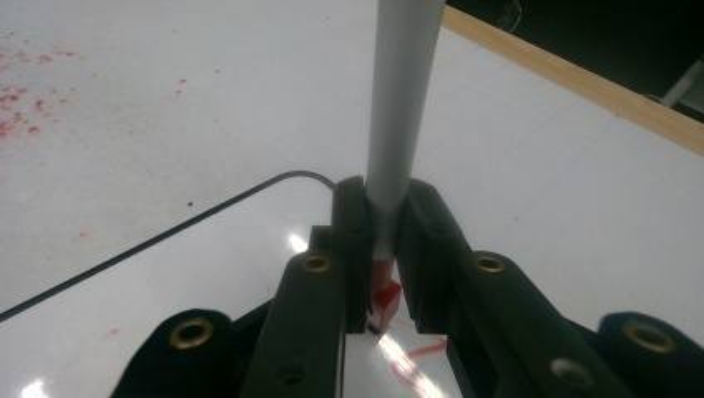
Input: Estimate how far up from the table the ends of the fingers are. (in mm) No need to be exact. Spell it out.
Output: Forty-eight millimetres
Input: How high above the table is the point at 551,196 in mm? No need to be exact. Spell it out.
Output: Zero millimetres
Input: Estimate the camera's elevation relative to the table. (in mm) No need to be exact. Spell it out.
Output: One hundred thirty-four millimetres
